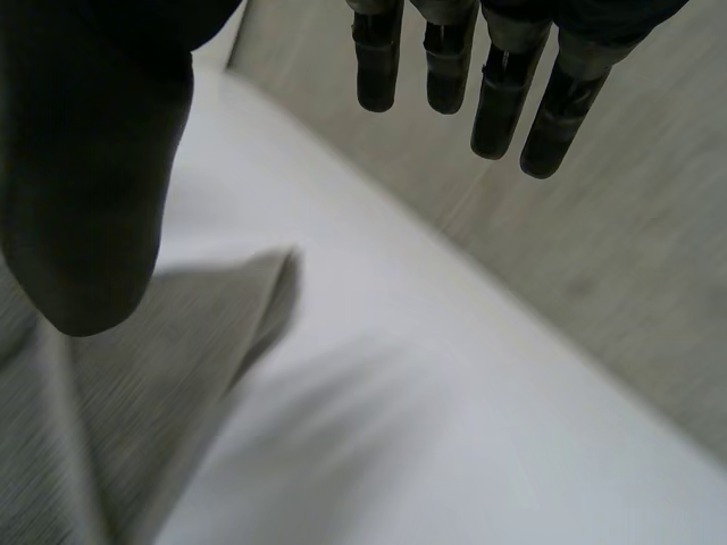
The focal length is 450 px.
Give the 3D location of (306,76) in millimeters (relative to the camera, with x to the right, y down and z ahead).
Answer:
(-97, -348, 808)

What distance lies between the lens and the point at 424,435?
0.34 m

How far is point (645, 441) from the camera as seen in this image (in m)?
0.50

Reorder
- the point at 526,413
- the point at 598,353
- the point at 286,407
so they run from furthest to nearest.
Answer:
the point at 598,353
the point at 526,413
the point at 286,407

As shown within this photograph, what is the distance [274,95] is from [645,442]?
0.80 m

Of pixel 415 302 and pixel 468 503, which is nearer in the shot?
pixel 468 503

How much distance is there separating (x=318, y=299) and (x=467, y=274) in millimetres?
301

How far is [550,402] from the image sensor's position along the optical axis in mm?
470

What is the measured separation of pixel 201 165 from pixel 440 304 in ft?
1.08

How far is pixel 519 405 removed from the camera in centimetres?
43.5

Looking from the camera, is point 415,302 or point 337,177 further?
point 337,177

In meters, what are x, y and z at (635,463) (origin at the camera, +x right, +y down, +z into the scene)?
(0.281, 0.199, 0.452)

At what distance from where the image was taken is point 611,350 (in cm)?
59.0

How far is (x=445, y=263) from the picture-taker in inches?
25.07

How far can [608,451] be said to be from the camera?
17.58 inches

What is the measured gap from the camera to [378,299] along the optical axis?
0.47 metres

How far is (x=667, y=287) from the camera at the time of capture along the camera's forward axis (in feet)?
1.78

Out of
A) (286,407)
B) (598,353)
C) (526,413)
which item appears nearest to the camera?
(286,407)

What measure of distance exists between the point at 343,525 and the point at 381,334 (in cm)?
18.7

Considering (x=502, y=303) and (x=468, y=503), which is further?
(x=502, y=303)

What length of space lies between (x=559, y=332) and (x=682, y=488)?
22.2 centimetres

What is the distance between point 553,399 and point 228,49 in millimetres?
845

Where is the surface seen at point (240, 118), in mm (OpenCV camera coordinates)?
(-193, -244, 724)
